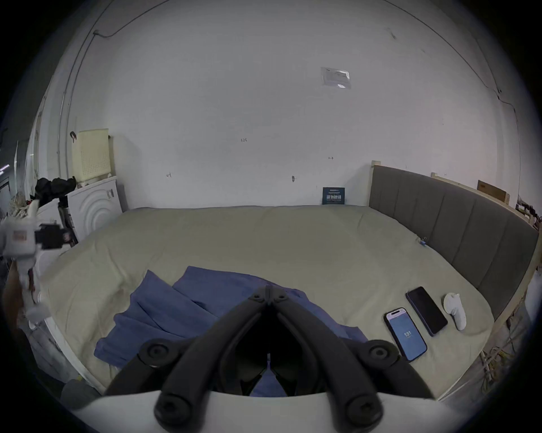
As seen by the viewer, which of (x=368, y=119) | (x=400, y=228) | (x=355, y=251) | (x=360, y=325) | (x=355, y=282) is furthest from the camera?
(x=368, y=119)

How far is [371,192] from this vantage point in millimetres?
1015

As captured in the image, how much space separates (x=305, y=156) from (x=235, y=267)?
882 mm

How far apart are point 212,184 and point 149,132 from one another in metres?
0.752

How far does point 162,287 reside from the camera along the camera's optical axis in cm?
36.4

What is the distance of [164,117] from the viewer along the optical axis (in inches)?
36.10

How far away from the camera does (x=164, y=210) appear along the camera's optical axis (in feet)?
3.614

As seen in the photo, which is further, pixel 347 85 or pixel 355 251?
pixel 347 85

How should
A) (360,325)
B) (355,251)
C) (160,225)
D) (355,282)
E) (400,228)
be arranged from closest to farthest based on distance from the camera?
(360,325) → (355,282) → (355,251) → (400,228) → (160,225)

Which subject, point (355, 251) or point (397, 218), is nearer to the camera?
point (355, 251)

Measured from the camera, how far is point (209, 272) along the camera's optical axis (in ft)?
1.503

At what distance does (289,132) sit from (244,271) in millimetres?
926

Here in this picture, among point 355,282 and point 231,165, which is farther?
point 231,165

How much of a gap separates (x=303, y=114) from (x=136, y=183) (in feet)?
4.976

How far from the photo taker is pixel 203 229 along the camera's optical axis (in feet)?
2.505

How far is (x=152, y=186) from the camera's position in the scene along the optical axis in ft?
3.696

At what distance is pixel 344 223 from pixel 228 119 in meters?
0.994

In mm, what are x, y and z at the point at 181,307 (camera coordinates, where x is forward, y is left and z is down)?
(314, 219, 223)

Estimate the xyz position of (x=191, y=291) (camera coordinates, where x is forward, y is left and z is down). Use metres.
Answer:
(0.377, 0.219, 0.205)

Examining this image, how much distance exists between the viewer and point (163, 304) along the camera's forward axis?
312mm

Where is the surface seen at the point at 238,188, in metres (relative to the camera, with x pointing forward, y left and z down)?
(1.132, 0.237, -0.203)

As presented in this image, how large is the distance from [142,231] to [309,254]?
88.3 centimetres

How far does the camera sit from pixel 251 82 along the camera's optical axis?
33.44 inches
